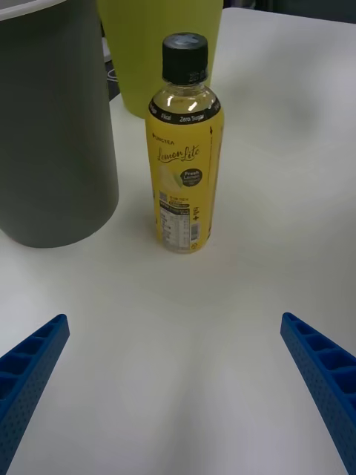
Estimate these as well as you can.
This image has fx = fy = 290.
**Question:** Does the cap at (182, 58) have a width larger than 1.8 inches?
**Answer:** no

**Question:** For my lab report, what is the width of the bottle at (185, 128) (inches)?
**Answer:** 2.3 inches

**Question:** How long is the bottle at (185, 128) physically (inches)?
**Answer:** 8.0 inches

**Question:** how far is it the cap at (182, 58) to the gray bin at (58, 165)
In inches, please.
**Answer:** 5.6 inches

